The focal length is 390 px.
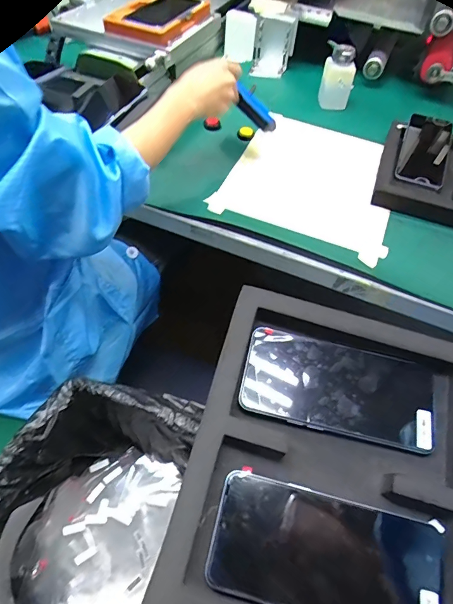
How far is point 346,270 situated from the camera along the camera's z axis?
0.540 meters

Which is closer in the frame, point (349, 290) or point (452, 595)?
point (452, 595)

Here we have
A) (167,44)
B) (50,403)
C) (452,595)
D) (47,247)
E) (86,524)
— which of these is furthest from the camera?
(167,44)

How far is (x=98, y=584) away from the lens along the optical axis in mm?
585

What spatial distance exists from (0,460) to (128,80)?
653mm

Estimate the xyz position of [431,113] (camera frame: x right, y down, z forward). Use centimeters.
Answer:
(43.0, -39.6, 81.6)

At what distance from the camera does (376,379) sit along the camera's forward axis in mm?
336

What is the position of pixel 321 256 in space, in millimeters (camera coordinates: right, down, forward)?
(134, -64, 546)

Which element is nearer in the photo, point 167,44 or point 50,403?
point 50,403

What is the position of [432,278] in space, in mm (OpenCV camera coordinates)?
(353, -41, 667)

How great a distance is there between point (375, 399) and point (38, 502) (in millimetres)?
496

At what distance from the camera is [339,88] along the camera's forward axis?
832 millimetres

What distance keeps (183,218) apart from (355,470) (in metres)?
0.420

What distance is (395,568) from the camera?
393mm

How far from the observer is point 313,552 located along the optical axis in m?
0.280

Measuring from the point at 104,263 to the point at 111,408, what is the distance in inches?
9.39

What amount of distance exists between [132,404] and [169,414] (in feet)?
0.173

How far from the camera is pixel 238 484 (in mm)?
296

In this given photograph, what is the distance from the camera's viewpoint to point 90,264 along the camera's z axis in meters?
0.636

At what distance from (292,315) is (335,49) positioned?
2.296 ft

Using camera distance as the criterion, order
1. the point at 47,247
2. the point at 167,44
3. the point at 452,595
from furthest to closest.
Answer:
the point at 167,44
the point at 47,247
the point at 452,595

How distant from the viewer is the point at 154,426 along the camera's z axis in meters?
0.548

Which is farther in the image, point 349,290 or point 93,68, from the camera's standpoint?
point 93,68
